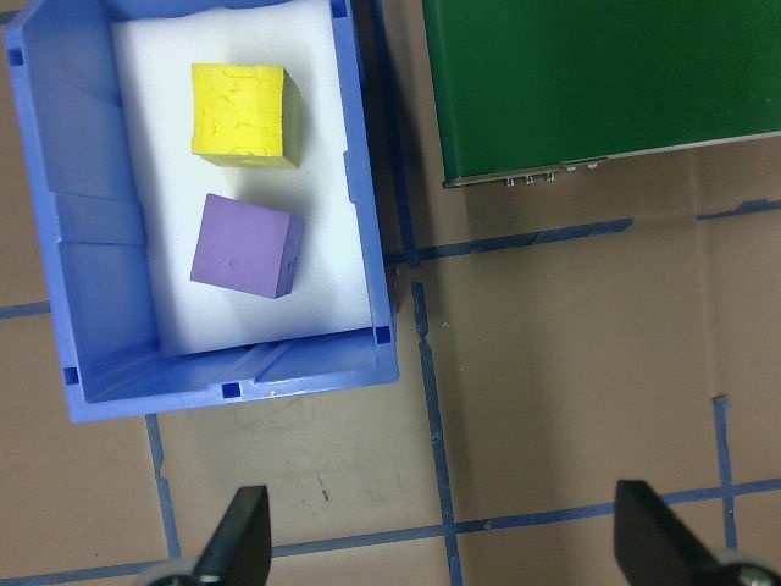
Width-wise, the yellow block at pixel column 242, row 114 comes in at 7.1 cm.
From the yellow block at pixel column 242, row 114 to the purple block at pixel column 247, row 247 it is 8.6 cm.
